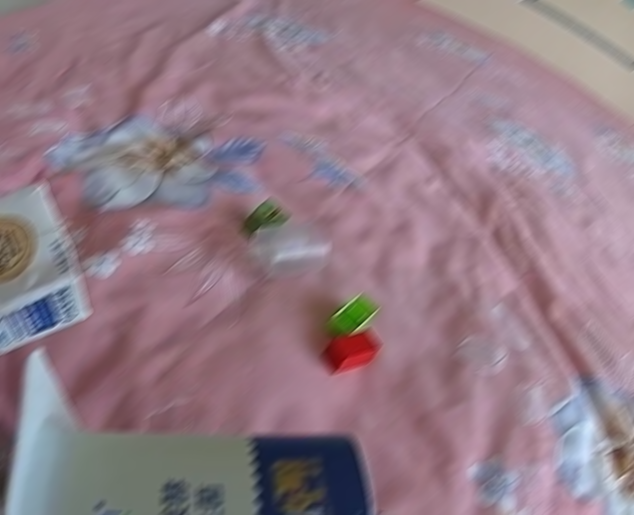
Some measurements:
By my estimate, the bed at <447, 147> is 31.5 inches from the camera.
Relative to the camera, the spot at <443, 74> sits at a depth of 46.5 inches.
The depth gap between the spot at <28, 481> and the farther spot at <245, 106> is 24.6 inches.
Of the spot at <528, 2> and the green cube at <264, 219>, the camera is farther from the spot at <528, 2>.
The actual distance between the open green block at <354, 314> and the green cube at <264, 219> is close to 5.0 inches.
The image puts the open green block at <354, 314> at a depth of 16.5 inches.
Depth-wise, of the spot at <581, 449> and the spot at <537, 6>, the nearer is the spot at <581, 449>.
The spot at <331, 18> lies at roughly 52.1 inches from the camera.
